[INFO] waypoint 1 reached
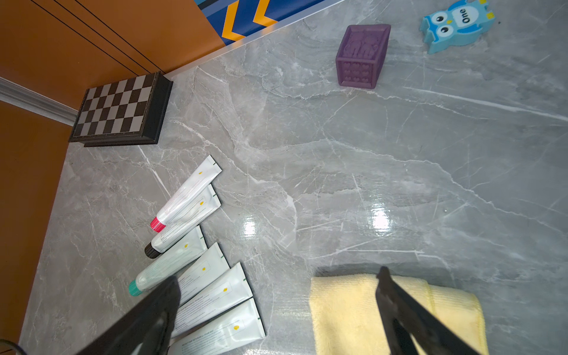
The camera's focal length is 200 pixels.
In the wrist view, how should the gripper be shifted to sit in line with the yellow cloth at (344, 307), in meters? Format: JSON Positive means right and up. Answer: {"right_m": 0.08, "up_m": -0.14}
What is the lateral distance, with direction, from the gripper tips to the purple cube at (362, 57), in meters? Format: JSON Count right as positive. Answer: {"right_m": 0.11}
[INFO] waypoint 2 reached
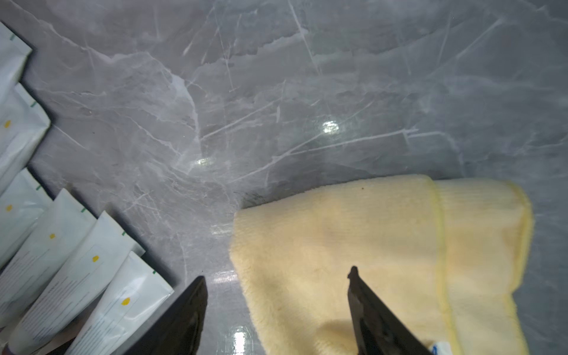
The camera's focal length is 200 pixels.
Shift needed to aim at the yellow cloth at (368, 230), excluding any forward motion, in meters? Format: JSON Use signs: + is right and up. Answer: {"right_m": 0.05, "up_m": 0.01}
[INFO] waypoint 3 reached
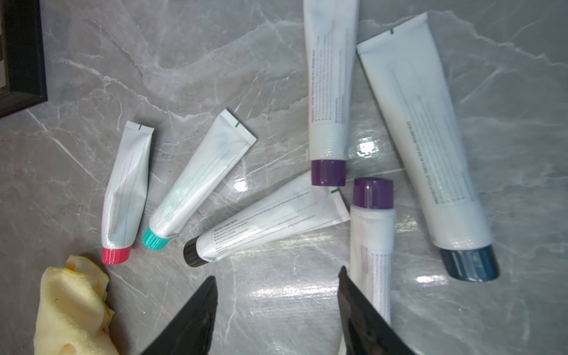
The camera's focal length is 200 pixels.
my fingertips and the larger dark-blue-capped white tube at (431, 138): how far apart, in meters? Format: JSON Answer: {"value_m": 0.13}
